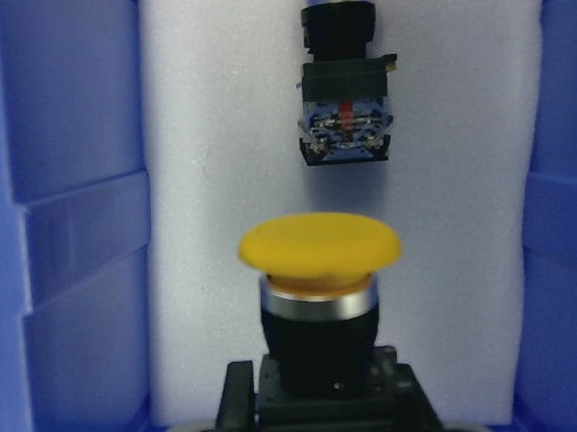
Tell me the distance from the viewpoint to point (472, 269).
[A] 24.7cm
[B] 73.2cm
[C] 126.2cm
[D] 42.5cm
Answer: [A] 24.7cm
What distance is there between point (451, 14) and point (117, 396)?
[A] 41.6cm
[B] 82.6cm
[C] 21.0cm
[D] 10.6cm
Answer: [C] 21.0cm
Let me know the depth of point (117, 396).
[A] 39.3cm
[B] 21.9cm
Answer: [B] 21.9cm
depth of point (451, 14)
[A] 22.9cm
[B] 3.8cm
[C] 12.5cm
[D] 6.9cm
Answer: [A] 22.9cm
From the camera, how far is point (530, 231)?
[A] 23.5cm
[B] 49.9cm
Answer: [A] 23.5cm
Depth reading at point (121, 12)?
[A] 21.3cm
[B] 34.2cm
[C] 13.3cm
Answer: [A] 21.3cm
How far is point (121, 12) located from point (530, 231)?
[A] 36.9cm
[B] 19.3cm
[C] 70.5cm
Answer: [B] 19.3cm
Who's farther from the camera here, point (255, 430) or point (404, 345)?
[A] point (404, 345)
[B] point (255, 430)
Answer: [A] point (404, 345)
